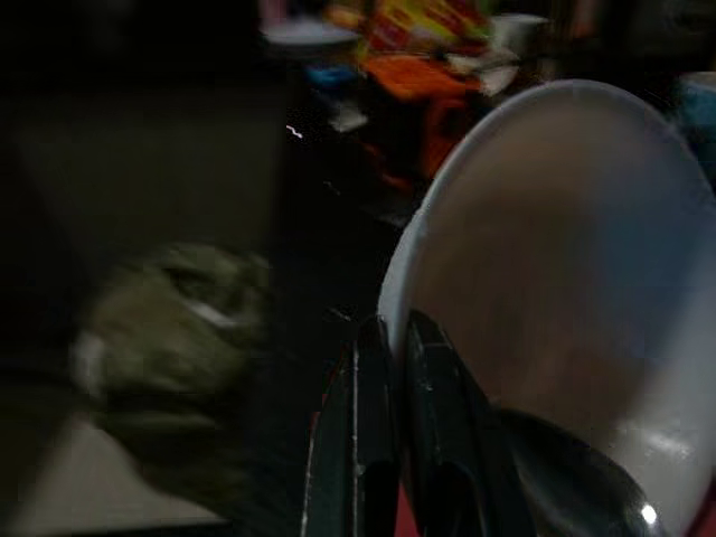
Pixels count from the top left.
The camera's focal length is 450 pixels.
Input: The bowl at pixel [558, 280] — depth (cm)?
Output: About 15.7 centimetres
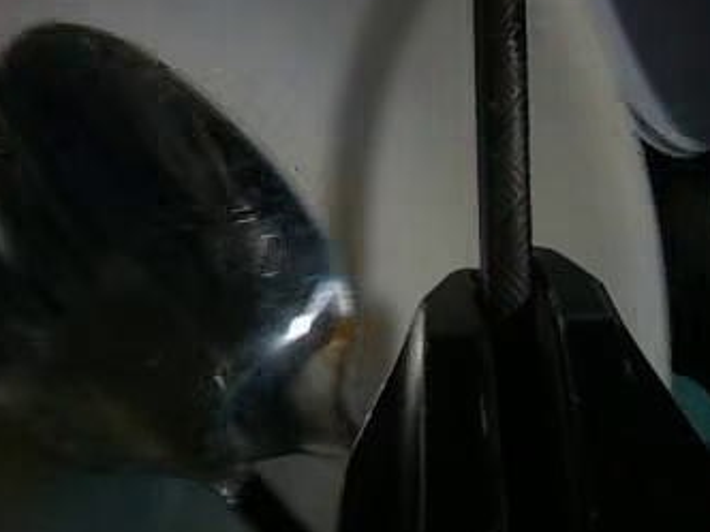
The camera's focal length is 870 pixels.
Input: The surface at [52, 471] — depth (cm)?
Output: About 12.5 centimetres
